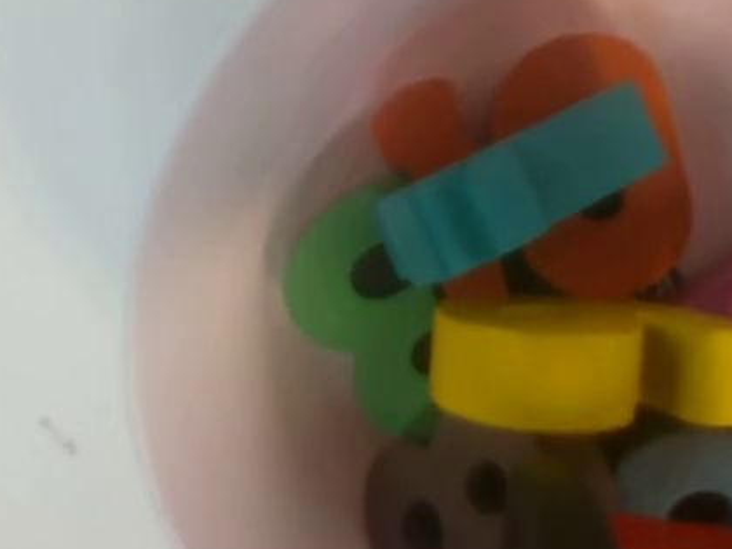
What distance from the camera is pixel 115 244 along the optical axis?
0.610ft

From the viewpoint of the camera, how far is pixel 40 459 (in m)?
0.193

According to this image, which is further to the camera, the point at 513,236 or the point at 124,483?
the point at 124,483

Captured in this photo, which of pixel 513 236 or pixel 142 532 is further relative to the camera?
pixel 142 532

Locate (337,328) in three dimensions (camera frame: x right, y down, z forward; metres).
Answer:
(-0.005, 0.009, 0.167)

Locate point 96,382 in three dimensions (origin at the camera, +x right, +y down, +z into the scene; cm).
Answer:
(-4.9, 2.0, 19.0)

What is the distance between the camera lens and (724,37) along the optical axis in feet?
0.535

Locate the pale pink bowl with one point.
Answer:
(196,427)

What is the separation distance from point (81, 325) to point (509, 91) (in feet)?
0.281

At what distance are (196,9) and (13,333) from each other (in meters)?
0.067

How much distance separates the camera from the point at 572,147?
0.150 meters

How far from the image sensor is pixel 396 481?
166 millimetres

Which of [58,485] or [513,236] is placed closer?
[513,236]

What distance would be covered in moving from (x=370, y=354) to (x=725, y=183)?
61 mm

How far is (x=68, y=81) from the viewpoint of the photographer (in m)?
0.182

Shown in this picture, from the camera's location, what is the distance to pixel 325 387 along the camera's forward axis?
0.549 ft

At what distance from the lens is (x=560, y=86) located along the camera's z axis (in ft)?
0.535
